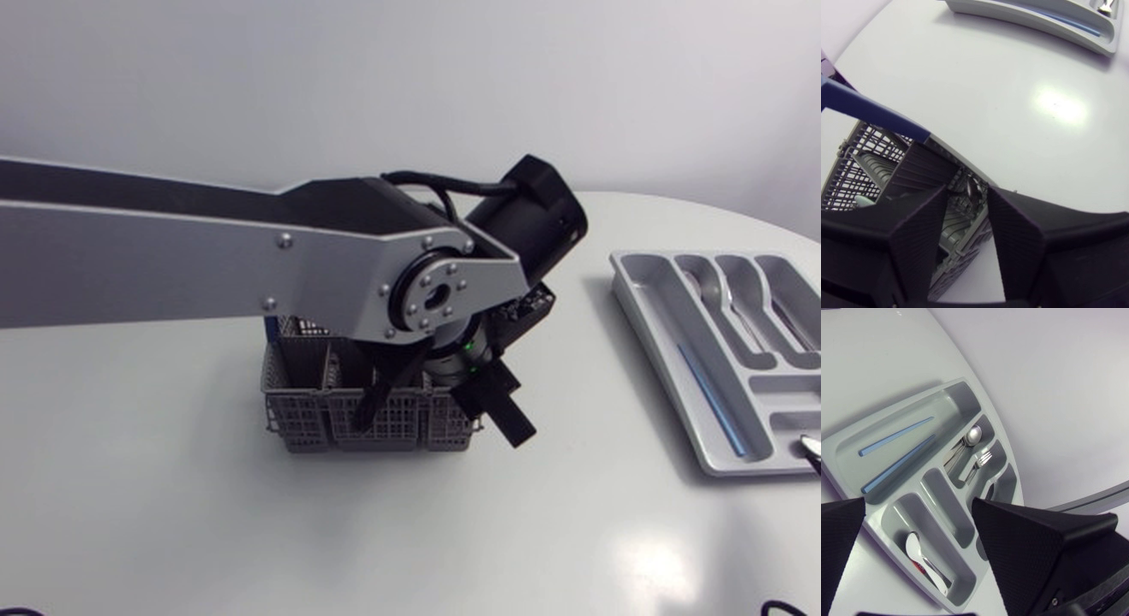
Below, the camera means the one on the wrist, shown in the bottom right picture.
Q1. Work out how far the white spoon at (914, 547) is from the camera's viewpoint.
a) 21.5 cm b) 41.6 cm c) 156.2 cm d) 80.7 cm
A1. a

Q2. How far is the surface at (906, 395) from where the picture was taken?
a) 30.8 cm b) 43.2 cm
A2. a

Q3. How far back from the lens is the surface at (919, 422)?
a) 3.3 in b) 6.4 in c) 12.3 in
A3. c

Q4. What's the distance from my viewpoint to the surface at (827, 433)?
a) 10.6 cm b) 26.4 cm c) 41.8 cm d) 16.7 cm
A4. d

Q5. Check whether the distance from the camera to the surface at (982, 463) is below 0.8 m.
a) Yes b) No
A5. a

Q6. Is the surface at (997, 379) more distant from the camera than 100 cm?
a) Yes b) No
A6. b

